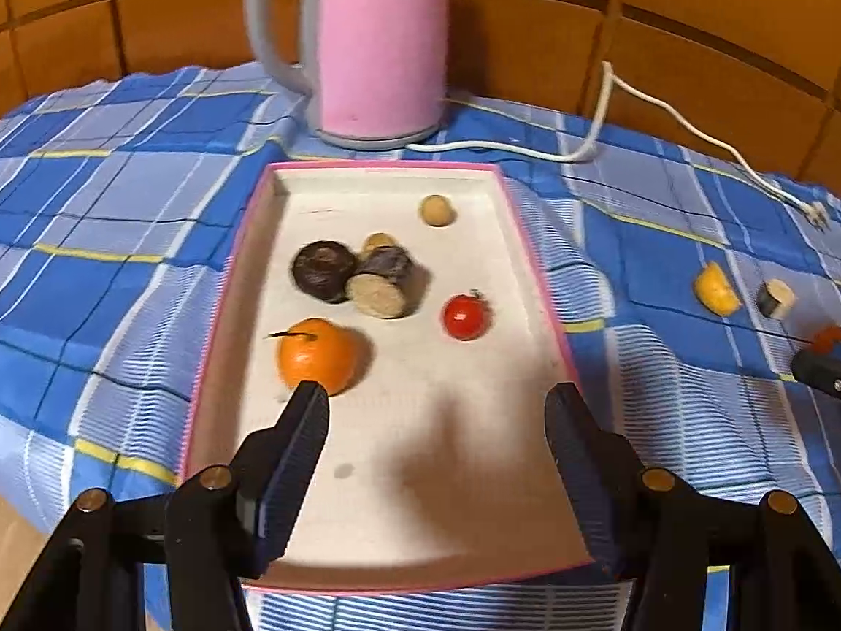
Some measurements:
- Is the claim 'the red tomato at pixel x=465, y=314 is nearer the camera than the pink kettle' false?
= no
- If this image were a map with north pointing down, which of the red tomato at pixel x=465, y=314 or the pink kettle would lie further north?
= the red tomato
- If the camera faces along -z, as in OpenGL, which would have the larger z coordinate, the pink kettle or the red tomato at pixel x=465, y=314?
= the red tomato
